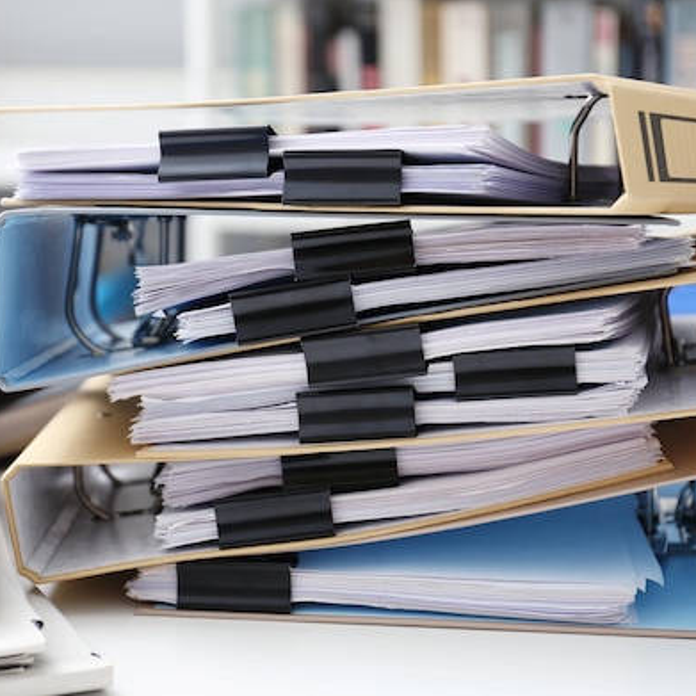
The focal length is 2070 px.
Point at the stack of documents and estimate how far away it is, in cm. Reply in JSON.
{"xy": [417, 152], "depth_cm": 77.5}
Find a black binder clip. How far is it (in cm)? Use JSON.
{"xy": [364, 355], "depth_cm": 79.0}
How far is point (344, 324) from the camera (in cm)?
79.2
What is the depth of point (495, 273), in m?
0.786
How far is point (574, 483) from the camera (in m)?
0.800
